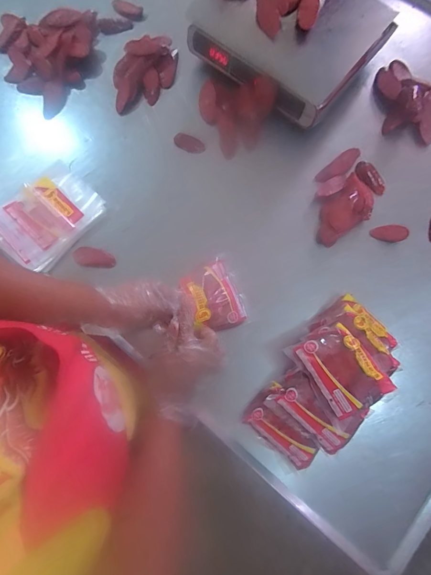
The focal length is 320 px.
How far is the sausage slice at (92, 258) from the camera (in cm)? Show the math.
Edge pixels: (73, 255), (116, 261)
Real span ≈ 9.0 cm
Apparent span = sqrt((116 - 73)^2 + (261 - 255)^2) = 43 px
Depth = focal length * real span / apparent span = 320 * 9.0 / 43 = 67.0 cm
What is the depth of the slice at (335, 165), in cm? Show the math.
Edge pixels: (317, 183), (358, 148)
Real span ≈ 11.5 cm
Apparent span = sqrt((358 - 317)^2 + (183 - 148)^2) = 54 px
Depth = focal length * real span / apparent span = 320 * 11.5 / 54 = 68.1 cm
